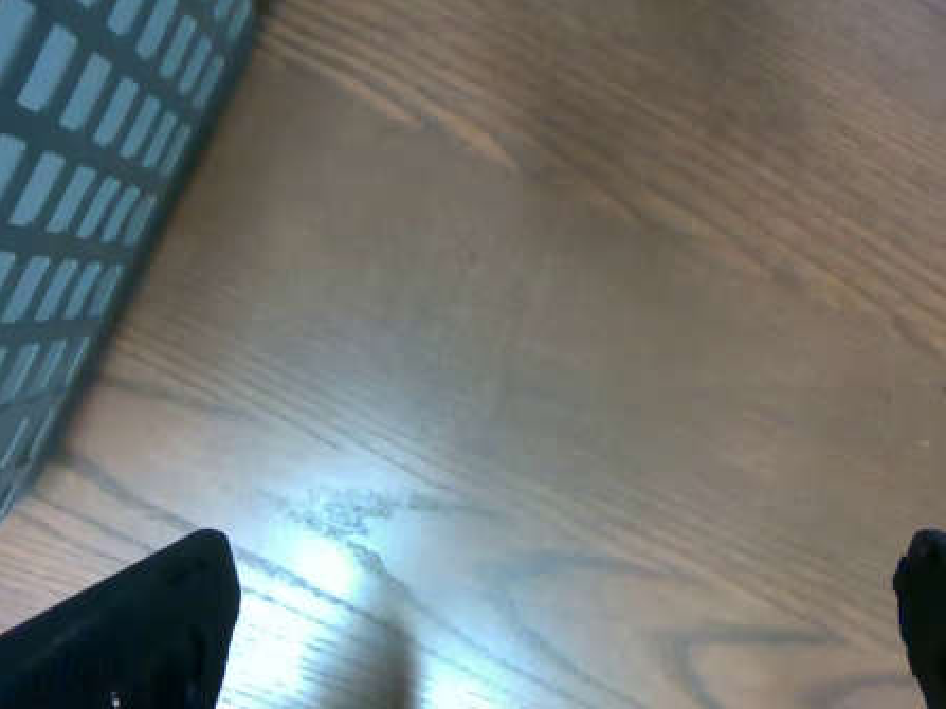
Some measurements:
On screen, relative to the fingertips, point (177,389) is higher.
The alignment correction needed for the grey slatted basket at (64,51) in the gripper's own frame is 15.5 cm to the left and 5.7 cm up.
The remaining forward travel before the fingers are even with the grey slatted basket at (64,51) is 15.9 cm.
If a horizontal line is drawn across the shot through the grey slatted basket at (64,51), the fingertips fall below it.
